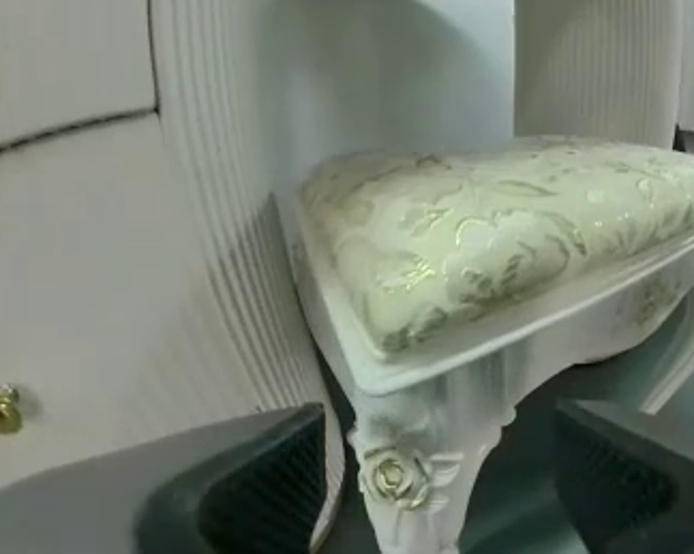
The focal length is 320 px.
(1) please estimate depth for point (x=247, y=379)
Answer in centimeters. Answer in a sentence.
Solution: The depth is 25.7 centimeters.
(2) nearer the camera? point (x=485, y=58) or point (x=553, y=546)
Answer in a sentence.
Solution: Point (x=553, y=546) sits closer.
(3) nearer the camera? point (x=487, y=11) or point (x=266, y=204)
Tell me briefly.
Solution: Looks like point (x=266, y=204).
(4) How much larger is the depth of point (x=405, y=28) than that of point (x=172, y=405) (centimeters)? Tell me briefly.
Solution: 36.4 centimeters farther.
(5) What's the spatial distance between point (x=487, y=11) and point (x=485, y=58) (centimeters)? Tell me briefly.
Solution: Somewhere around 11.7 centimeters.
